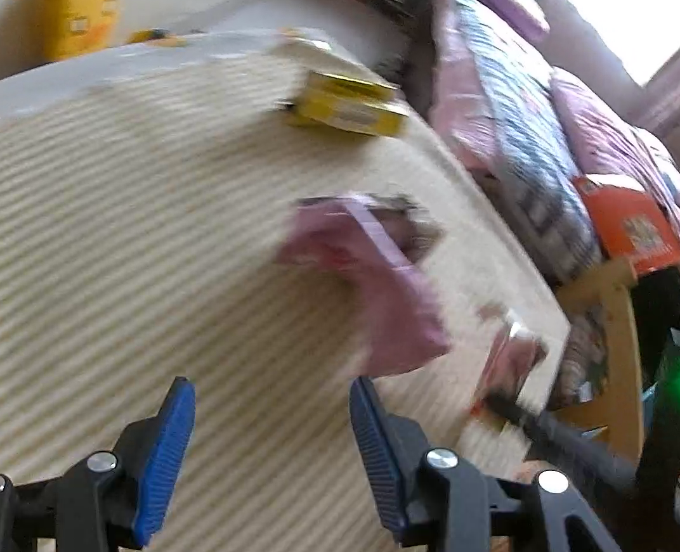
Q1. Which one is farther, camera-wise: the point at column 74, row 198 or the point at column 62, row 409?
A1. The more distant is the point at column 74, row 198.

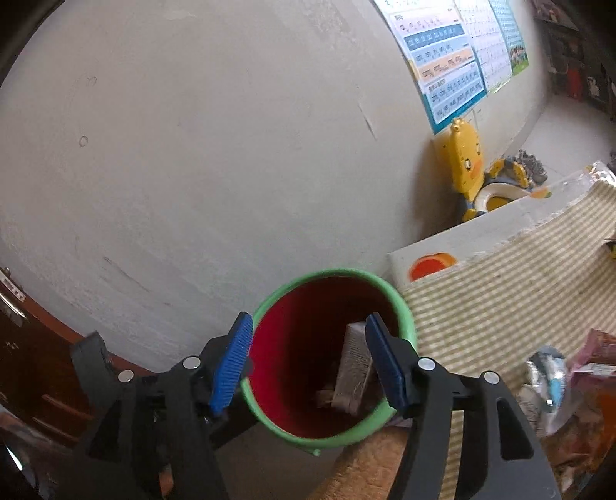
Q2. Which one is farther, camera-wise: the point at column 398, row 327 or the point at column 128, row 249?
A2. The more distant is the point at column 128, row 249.

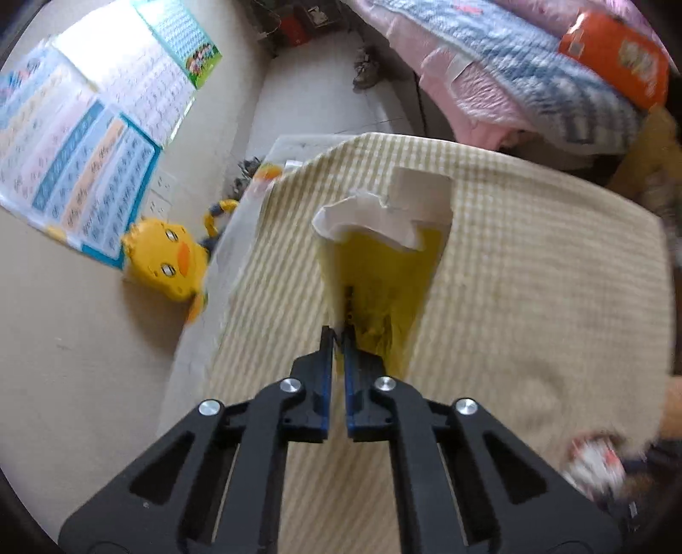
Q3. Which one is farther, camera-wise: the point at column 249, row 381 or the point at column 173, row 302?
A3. The more distant is the point at column 173, row 302.

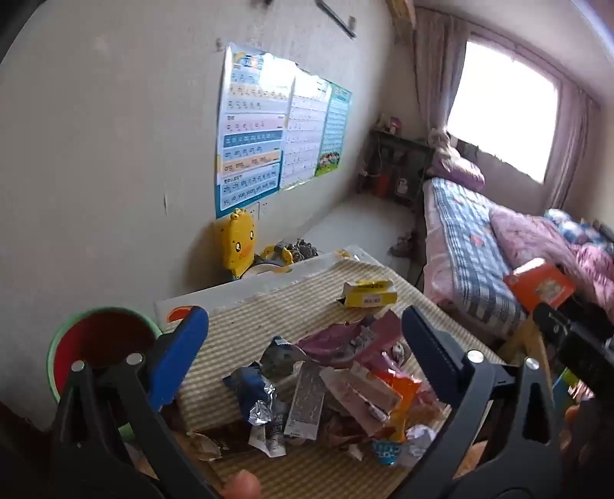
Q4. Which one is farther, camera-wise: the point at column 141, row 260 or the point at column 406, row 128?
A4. The more distant is the point at column 406, row 128.

